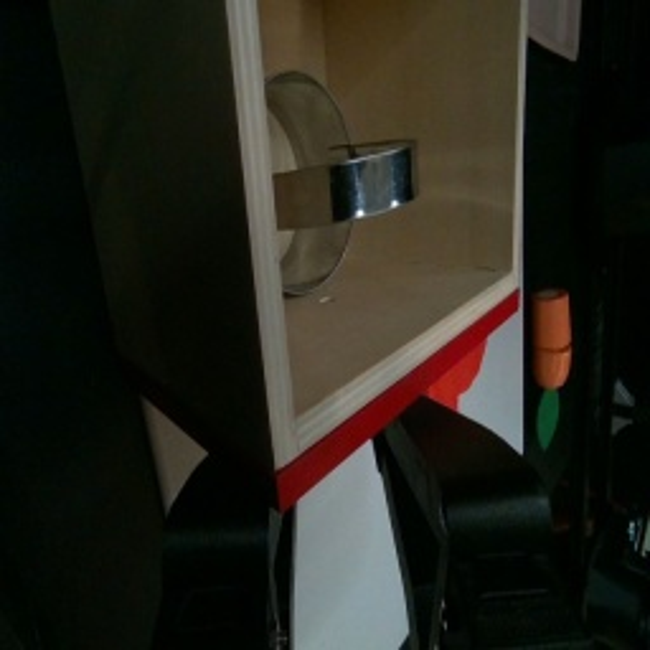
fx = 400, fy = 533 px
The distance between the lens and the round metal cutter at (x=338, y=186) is 10.2 cm.
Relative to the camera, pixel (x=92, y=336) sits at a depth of 11.2 cm.
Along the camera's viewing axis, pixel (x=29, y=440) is 10.5 cm out.
